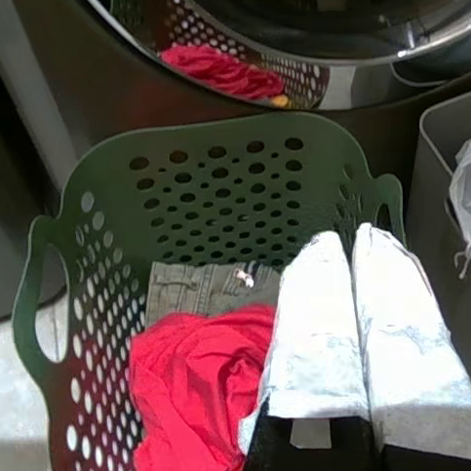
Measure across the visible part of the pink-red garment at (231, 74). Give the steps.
True size ≈ 11.6 cm
Edge pixels: (167, 48), (279, 95)
Apparent size = √((279 - 167)² + (95 - 48)²) = 121 px
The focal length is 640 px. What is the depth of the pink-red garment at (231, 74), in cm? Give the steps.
Depth = focal length × true size / apparent size = 640 × 11.6 / 121 = 61.4 cm
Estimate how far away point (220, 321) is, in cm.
66.1
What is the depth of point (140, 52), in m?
0.56
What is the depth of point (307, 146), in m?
0.67
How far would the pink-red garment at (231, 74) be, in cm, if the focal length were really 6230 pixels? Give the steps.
Depth = focal length × true size / apparent size = 6230 × 11.6 / 121 = 597.3 cm
